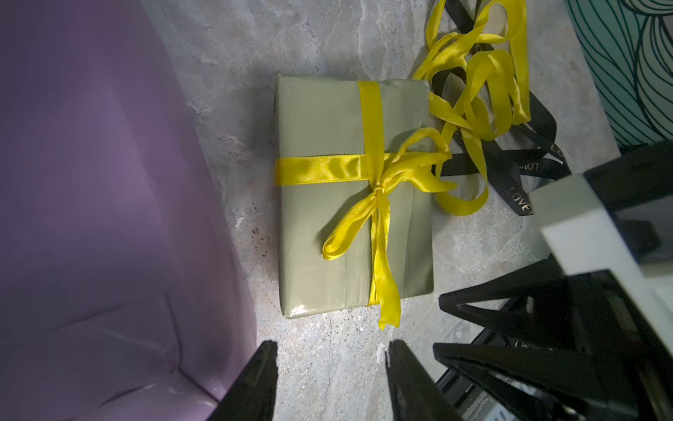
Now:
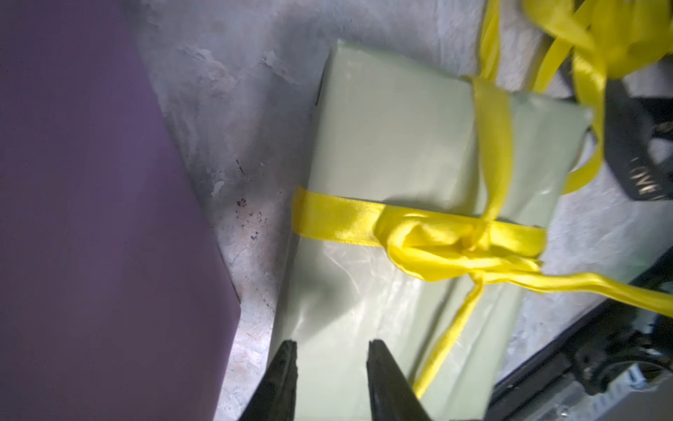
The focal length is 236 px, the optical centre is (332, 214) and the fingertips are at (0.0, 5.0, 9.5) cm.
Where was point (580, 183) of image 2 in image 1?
[480, 205]
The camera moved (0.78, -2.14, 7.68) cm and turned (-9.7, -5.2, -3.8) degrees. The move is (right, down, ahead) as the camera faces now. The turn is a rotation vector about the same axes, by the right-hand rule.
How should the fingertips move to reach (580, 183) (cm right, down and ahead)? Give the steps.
Same point in image 1: (480, 205)
Lens distortion: small
With the camera's turn undone = (480, 205) rotated by (9.7, 5.2, 3.8) degrees = (517, 174)
Parallax in x = 517 - 580 = -63 px
Pixels from centre = 517 - 332 = 185 px
Depth = (focal length * move right - pixels from centre * move ahead) / parallax = (236 * 0.78 - 185 * 7.68) / (-63) = (184.08 - 1420.8) / (-63) = -1236.72 / (-63) = 19.6 cm
Right of the camera = (x - centre x) * depth / focal length = (580 - 332) * 19.6 / 236 = 20.6 cm
Down from the camera = (y - centre y) * depth / focal length = (183 - 214) * 19.6 / 236 = -2.6 cm
From the fingertips = (right, down, depth) - fingertips = (20.6, -2.6, 19.6) - (0.0, 5.0, 9.5) = (20.6, -7.6, 10.1) cm
Between the fingers? no
